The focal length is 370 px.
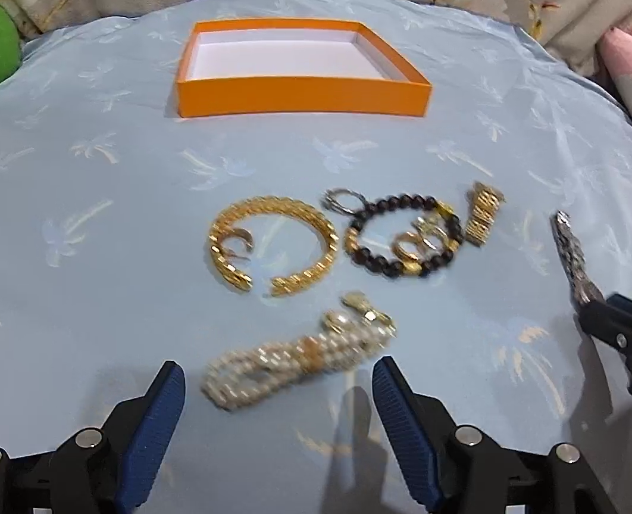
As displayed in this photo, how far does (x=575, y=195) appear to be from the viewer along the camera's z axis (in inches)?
9.86

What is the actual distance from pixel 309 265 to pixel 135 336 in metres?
0.08

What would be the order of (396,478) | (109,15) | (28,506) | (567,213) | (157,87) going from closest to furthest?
(28,506) < (396,478) < (567,213) < (157,87) < (109,15)

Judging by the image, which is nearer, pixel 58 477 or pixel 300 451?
pixel 58 477

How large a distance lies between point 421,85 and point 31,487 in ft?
1.08

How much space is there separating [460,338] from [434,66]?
1.217 ft

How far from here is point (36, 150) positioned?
21.7cm

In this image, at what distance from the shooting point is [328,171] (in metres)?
0.22

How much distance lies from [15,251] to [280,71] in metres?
0.29

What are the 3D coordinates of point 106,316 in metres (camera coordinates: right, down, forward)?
(-0.089, 0.025, 0.136)

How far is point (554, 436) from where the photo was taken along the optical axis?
120 millimetres

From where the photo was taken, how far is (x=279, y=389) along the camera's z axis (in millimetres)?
127

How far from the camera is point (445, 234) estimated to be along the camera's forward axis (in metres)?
0.19

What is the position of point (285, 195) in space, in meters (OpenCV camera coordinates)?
(-0.017, -0.034, 0.200)

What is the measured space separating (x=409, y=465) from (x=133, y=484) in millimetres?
66

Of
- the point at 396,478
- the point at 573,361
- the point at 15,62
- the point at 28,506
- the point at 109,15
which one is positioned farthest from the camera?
the point at 109,15

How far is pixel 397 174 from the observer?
0.23 metres

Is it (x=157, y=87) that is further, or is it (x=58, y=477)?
(x=157, y=87)

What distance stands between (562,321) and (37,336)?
25.7 cm

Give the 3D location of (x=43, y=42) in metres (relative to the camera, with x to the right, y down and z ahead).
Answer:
(-0.418, -0.351, 0.385)

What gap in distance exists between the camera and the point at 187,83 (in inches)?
9.30

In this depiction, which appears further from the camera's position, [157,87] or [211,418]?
[157,87]

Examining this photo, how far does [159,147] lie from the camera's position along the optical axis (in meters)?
0.22
